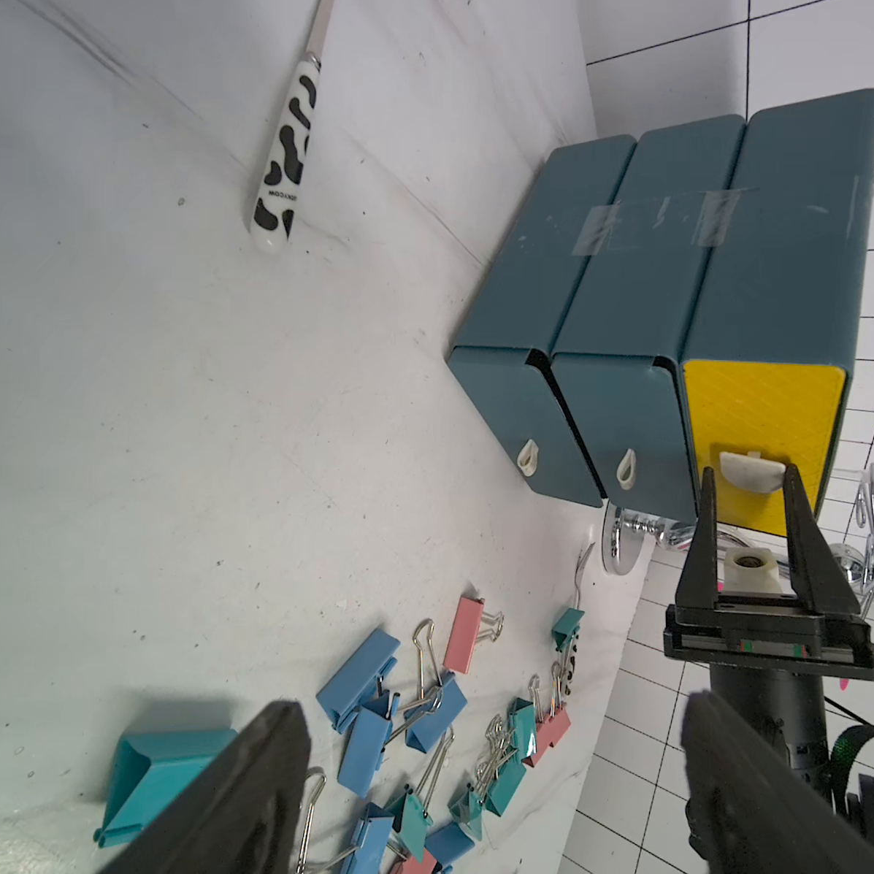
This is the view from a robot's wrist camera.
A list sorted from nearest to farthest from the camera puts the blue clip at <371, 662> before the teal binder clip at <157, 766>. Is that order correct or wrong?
wrong
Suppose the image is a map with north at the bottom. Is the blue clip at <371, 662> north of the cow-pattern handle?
yes
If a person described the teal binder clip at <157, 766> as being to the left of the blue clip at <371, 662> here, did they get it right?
yes
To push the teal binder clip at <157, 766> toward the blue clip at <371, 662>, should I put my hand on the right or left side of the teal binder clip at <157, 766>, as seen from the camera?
left
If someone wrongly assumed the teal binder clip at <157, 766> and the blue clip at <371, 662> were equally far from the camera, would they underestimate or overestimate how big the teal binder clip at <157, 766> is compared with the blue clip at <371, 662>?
overestimate
